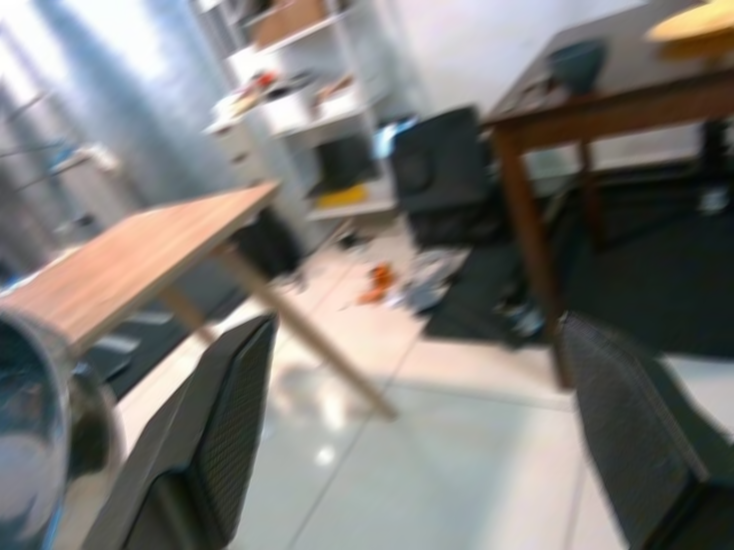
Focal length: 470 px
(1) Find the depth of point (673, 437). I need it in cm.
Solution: roughly 6.8 cm
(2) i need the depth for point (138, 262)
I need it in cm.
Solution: roughly 81.5 cm
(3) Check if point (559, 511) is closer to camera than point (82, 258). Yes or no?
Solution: yes
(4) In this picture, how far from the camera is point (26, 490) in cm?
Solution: roughly 19.0 cm
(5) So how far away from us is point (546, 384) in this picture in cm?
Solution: roughly 102.2 cm
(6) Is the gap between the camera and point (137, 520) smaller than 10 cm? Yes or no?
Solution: yes
